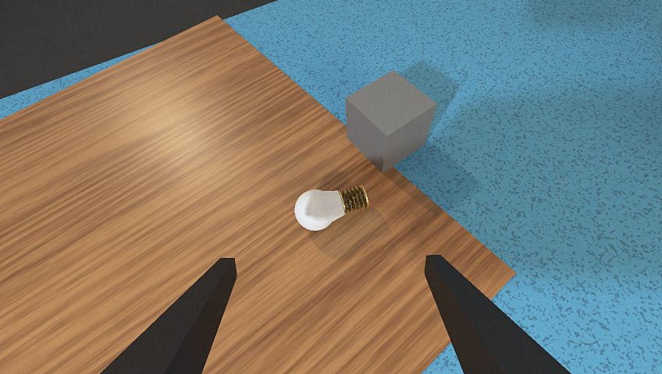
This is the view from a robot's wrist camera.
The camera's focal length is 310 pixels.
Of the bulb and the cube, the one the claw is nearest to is the bulb.
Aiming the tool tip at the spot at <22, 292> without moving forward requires 16.7 cm to the left and 4.7 cm down.
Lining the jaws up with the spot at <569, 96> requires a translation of 16.5 cm to the right and 4.8 cm up.
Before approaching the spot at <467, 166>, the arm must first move 8.5 cm to the right and 1.0 cm up.
